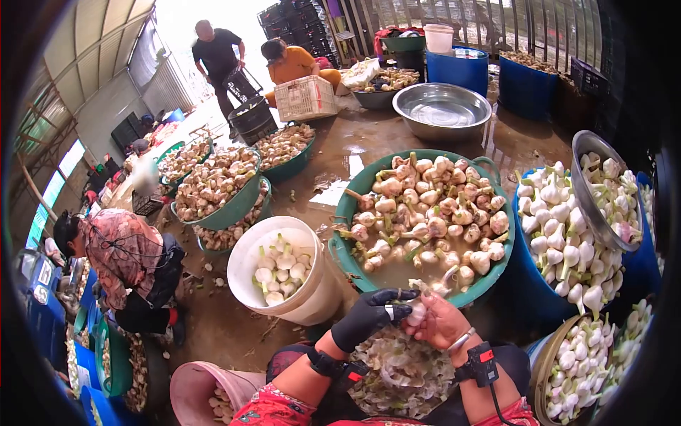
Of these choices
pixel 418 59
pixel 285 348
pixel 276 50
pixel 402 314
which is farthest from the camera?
pixel 418 59

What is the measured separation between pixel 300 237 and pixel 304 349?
18.71 inches

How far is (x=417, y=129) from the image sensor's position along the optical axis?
1257 mm

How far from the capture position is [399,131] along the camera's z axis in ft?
4.80

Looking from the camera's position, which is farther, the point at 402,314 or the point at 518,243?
the point at 518,243

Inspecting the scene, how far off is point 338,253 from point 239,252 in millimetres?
341

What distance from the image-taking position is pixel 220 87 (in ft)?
6.07

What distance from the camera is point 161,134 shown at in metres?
4.97

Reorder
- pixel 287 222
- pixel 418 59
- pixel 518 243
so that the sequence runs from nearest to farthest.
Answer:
1. pixel 518 243
2. pixel 287 222
3. pixel 418 59

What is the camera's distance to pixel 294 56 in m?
1.51

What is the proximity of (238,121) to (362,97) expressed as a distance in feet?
3.44

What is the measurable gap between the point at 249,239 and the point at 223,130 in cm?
240.5

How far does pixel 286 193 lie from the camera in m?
1.26

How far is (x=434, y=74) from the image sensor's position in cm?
146.5

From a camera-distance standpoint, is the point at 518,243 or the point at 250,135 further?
the point at 250,135

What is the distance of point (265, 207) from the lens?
3.427 ft

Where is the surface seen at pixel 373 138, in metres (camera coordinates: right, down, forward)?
(0.257, -0.493, 1.549)

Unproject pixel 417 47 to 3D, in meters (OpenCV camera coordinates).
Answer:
(0.769, -1.558, 1.629)

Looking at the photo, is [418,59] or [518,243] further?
[418,59]

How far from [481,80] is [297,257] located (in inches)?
73.04

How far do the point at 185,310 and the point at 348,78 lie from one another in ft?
6.91

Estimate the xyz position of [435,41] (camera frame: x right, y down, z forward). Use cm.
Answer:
(78.1, -133.0, 126.5)

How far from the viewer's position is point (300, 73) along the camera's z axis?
5.354 ft
